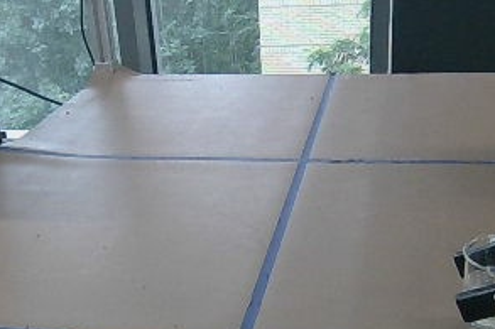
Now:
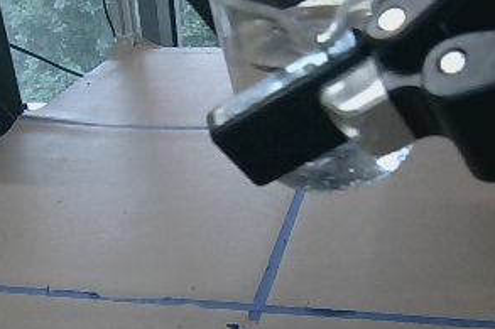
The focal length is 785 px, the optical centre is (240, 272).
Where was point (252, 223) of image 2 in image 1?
[234, 258]
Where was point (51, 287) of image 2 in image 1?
[31, 327]
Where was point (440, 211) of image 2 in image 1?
[421, 243]
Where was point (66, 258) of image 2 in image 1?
[46, 296]
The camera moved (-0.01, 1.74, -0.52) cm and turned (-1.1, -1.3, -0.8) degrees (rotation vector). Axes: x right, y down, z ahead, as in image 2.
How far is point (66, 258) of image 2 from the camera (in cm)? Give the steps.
Same point in image 1: (46, 296)
Lens distortion: small
Corrected for the turn = (46, 296) rotated by (1.1, 1.3, 0.8) degrees = (65, 278)
Disparity in y = 278 - 258 = 20 px
Pixels from centre = 278 - 272 = 6 px
Depth = (focal length · move down - pixels from centre · move ahead) / disparity = (785 · 1.74 - 6 · (-0.52)) / 20 = (1365.9 - (-3.12)) / 20 = 1369.02 / 20 = 68.5 cm
